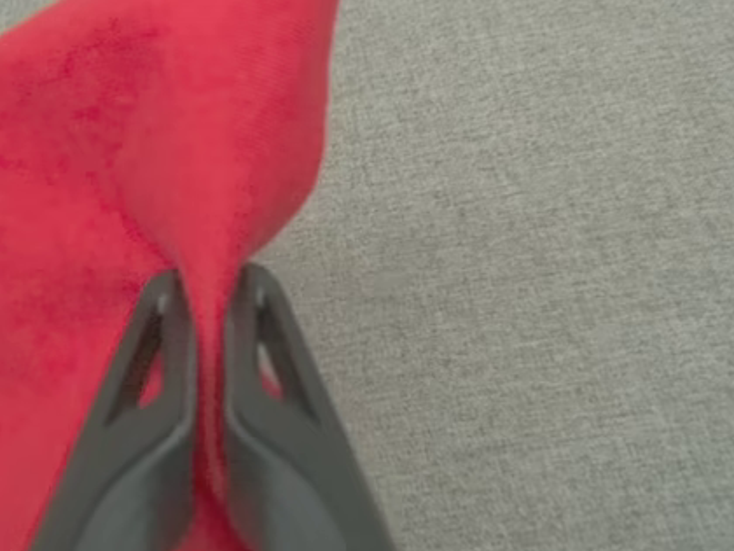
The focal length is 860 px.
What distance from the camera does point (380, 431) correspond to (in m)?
0.206

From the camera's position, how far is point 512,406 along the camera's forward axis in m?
0.212

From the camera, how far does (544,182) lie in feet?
0.787

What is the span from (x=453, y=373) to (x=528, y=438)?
0.021 metres

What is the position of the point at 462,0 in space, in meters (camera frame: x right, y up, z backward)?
(0.029, 0.085, -0.275)

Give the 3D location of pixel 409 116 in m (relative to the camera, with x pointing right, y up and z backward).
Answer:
(0.012, 0.045, -0.250)

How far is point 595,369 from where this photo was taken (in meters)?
0.217

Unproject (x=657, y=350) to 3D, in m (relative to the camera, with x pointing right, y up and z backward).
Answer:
(0.065, -0.017, -0.219)

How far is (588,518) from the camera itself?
0.659 ft

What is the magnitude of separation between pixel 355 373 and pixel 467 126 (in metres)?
0.080

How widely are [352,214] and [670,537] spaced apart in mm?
101

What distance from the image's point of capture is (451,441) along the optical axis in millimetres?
207

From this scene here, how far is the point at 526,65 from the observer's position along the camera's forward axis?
0.261 metres

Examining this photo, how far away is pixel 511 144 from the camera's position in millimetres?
246

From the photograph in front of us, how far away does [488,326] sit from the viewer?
0.220 metres
